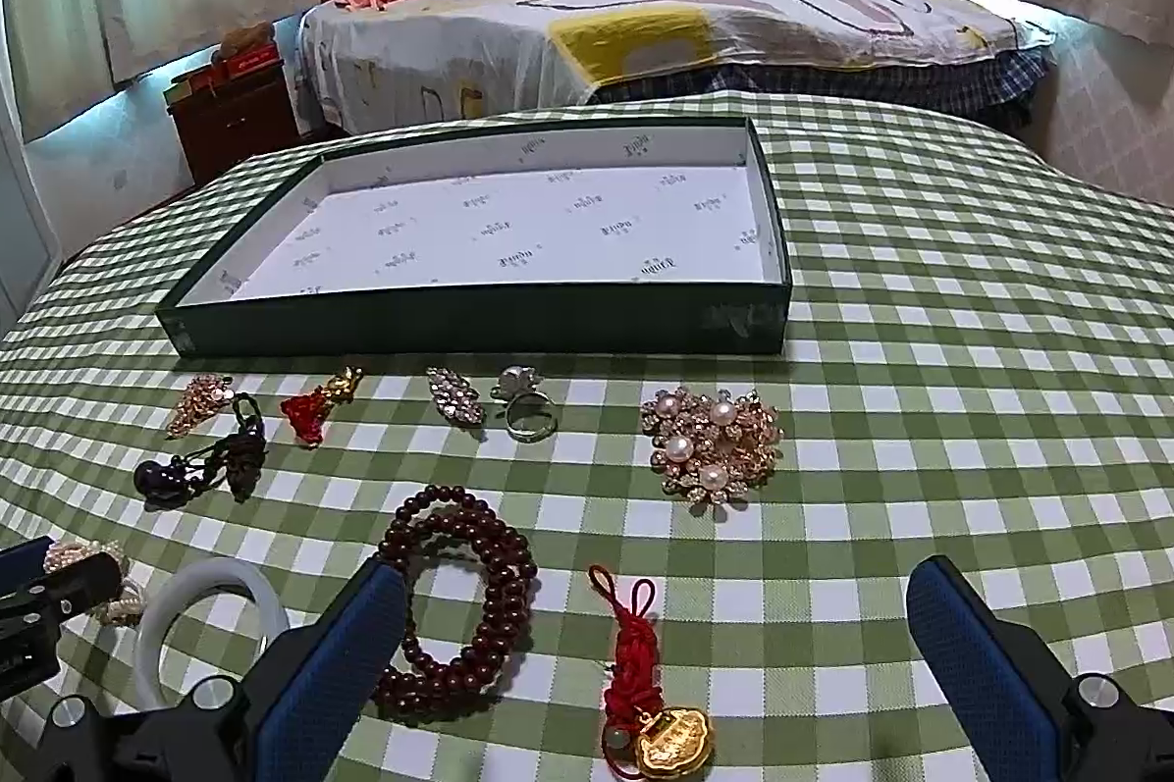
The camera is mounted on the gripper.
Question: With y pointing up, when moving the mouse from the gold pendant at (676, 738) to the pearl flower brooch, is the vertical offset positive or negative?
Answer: positive

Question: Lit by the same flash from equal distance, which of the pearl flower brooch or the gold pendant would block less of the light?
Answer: the gold pendant

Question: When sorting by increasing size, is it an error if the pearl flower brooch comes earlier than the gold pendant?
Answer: yes

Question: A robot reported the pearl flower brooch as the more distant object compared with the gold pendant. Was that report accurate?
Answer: yes

